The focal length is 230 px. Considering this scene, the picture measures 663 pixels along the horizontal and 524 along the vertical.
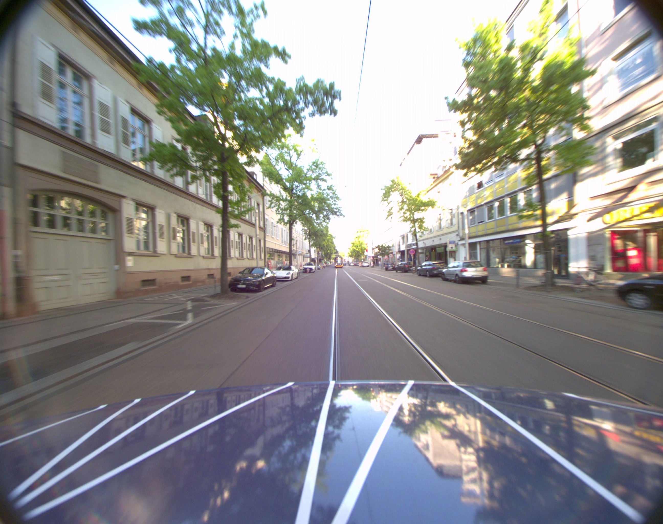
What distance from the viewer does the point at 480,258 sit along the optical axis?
2209cm

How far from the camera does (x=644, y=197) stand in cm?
1009

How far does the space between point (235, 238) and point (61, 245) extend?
44.6 feet

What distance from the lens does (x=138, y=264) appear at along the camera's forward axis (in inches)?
438

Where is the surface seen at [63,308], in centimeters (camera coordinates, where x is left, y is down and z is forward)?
(962, 157, 833)

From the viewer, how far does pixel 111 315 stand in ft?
26.1

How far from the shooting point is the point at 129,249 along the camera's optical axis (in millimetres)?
10622

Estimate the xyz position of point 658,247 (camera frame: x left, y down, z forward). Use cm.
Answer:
(-1641, -85, 1174)

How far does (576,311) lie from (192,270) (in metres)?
18.5

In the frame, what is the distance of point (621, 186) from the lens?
1099 cm

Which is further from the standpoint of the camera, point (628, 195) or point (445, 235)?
point (445, 235)

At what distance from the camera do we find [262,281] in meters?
13.9

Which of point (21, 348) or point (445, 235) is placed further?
point (445, 235)

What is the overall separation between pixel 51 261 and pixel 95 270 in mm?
1504

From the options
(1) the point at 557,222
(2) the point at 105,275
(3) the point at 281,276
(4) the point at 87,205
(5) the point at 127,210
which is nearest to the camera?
(4) the point at 87,205

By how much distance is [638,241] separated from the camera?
11.7 m

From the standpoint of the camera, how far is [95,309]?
8.79 meters

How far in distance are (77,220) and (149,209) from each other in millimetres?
3292

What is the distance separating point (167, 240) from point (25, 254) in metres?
6.07

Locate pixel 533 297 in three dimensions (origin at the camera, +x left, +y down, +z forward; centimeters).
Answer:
(-843, 140, 980)

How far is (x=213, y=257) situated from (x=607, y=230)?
2392 cm

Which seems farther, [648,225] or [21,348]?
[648,225]

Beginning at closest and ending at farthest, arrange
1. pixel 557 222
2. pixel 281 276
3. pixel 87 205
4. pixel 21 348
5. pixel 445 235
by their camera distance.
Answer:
pixel 21 348 < pixel 87 205 < pixel 557 222 < pixel 281 276 < pixel 445 235
